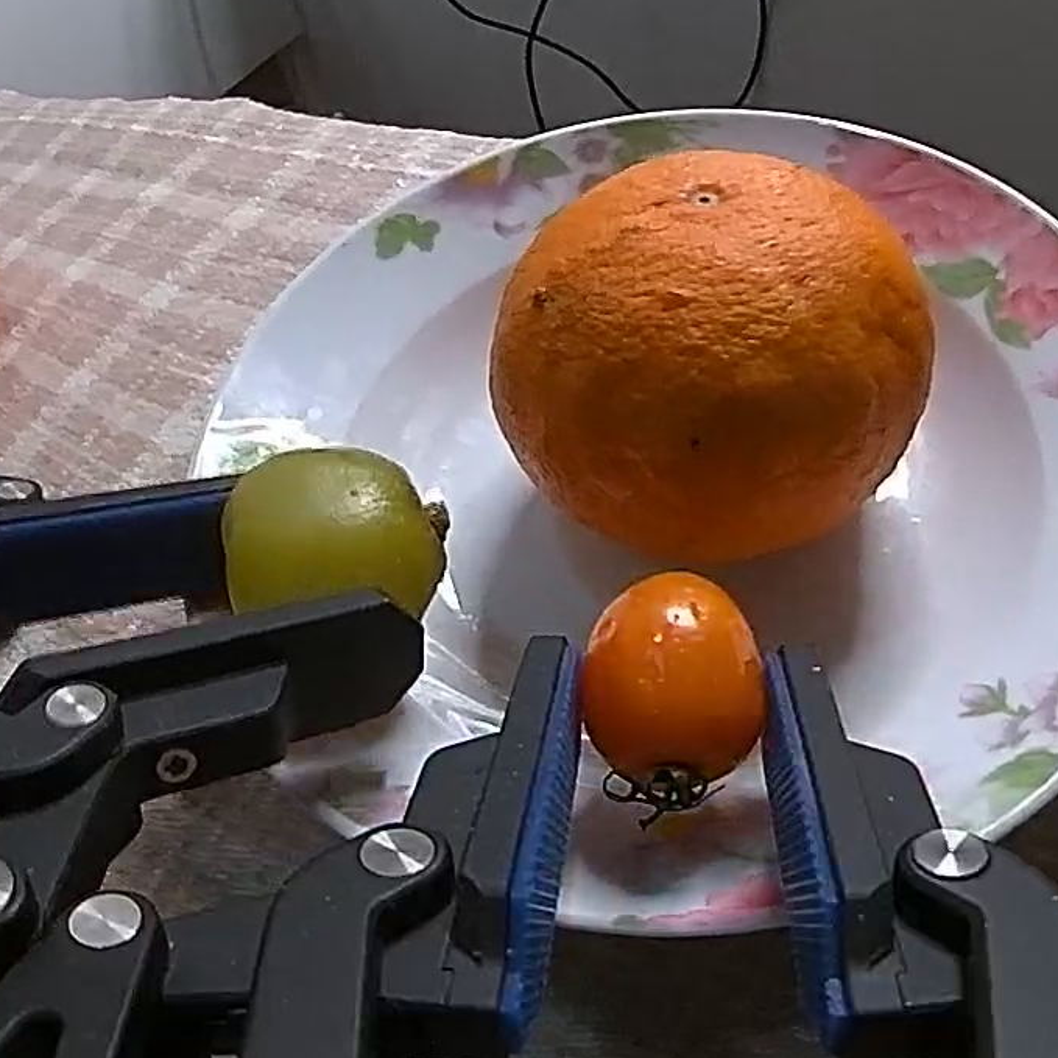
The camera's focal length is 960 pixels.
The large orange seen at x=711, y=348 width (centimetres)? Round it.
Roughly 7 cm.

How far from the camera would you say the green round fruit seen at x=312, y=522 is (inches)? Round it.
Roughly 5 in.

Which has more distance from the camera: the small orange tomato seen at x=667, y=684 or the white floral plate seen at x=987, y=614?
The white floral plate.

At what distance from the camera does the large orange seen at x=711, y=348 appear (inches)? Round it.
Roughly 5 in.

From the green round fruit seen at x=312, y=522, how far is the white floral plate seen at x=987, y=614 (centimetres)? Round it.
Roughly 10 cm.

